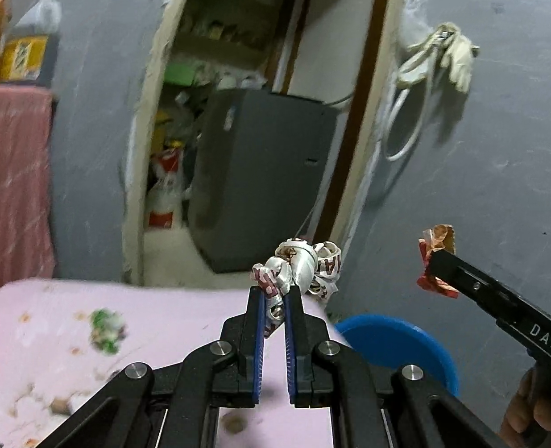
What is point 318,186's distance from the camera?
4.369 ft

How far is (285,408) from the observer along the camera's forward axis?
0.675 feet

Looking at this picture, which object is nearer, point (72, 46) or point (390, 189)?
point (72, 46)

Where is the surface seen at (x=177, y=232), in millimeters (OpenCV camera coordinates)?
(-588, 52, 1569)

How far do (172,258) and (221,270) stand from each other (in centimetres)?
26.8

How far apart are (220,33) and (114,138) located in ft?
5.044

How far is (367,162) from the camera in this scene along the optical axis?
35.51 inches

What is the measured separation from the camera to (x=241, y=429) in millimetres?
176

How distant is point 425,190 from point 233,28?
1708mm

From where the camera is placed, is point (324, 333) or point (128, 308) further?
point (128, 308)

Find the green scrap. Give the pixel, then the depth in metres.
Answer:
(107,324), 0.215 metres

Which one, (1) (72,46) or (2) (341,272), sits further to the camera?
(2) (341,272)

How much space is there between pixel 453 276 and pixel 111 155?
2.236ft

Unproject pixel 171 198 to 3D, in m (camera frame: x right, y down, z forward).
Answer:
(-0.623, -0.151, 1.549)

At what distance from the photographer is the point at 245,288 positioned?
4.049 ft

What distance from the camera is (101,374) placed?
0.607 ft

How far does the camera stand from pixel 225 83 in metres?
1.694

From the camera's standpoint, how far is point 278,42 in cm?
168.4
